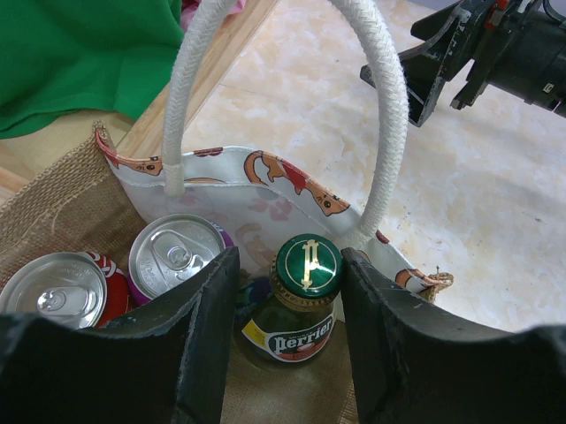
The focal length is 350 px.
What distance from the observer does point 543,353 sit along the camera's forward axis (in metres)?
0.035

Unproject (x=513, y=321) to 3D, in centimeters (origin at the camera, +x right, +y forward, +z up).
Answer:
(20.5, 31.0, -10.0)

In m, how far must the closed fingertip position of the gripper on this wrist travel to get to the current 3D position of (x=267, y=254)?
0.123

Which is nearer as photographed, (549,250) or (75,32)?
(75,32)

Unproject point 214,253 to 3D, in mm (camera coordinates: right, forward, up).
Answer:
(-42, 201, -24)

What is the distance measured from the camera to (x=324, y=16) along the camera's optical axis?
470 mm

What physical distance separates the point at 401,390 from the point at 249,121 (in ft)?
1.144

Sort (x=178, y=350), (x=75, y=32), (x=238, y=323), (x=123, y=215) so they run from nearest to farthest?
(x=178, y=350)
(x=238, y=323)
(x=123, y=215)
(x=75, y=32)

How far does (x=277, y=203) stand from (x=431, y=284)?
102mm

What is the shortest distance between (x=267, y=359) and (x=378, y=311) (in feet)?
0.400

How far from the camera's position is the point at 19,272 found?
7.04 inches

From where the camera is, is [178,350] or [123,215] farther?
[123,215]

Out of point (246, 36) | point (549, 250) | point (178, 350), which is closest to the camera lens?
point (178, 350)

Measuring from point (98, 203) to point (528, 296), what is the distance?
1.217 ft

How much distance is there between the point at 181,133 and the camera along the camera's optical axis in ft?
0.541

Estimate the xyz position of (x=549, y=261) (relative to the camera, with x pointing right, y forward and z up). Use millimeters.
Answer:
(260, 339, -49)

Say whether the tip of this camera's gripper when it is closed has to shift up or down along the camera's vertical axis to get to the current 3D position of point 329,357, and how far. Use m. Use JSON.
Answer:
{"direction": "down", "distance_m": 0.101}

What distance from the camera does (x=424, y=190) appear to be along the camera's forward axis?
36.3 centimetres

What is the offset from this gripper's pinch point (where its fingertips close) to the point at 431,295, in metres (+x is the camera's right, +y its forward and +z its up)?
(0.067, 0.013, -0.020)

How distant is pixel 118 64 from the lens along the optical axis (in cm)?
35.1

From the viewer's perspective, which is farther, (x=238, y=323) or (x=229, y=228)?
(x=229, y=228)

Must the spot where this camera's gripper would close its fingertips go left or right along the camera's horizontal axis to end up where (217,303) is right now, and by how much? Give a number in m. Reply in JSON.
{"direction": "left", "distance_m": 0.023}

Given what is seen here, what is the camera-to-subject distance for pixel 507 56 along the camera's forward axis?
0.254 metres

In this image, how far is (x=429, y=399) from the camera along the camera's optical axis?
0.060m

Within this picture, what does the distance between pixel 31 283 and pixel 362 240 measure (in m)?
0.174

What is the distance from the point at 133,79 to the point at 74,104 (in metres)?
0.063

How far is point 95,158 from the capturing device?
0.184 meters
